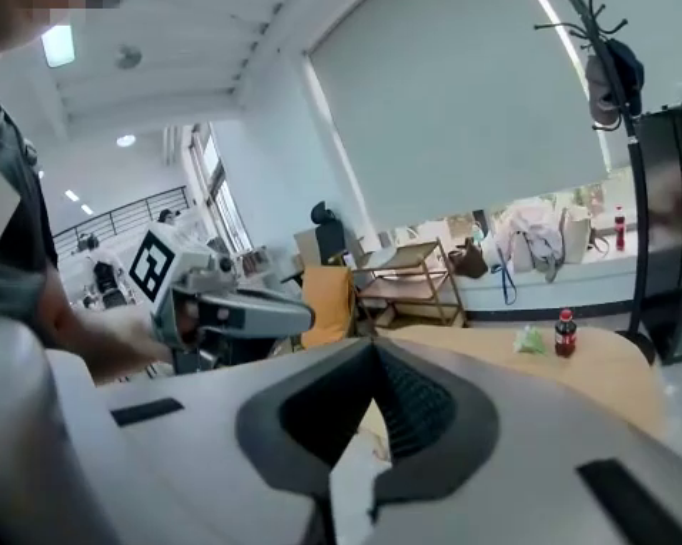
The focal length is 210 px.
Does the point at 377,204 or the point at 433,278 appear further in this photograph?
the point at 377,204

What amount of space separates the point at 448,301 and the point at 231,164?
3.448m

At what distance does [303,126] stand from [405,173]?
1005 mm

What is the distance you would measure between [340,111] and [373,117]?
360mm

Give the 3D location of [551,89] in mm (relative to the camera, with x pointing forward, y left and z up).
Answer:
(522, -1056, 911)

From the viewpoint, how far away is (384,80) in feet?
3.745

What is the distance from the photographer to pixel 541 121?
657 millimetres

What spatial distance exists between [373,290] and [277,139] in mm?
1768

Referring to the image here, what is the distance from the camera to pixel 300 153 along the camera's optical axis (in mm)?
1792

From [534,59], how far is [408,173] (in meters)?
1.094

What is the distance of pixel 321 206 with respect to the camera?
173.2 centimetres

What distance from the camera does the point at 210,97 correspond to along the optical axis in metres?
1.877

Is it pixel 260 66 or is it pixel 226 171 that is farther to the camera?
pixel 226 171

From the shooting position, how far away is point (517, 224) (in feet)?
3.018

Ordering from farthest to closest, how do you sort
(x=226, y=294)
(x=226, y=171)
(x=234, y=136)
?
1. (x=226, y=171)
2. (x=234, y=136)
3. (x=226, y=294)

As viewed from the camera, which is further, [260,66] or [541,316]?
[260,66]

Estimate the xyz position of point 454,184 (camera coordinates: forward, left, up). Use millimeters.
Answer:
(1208, -741, 569)

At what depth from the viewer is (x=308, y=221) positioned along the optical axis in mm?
2156

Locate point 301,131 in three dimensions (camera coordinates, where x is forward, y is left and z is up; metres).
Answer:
(1.663, 0.388, 1.218)

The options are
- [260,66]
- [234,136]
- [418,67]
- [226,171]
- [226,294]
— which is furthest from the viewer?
[226,171]

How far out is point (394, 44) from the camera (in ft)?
3.099

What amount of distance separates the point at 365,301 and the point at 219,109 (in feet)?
8.956

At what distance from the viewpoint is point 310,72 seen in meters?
1.469
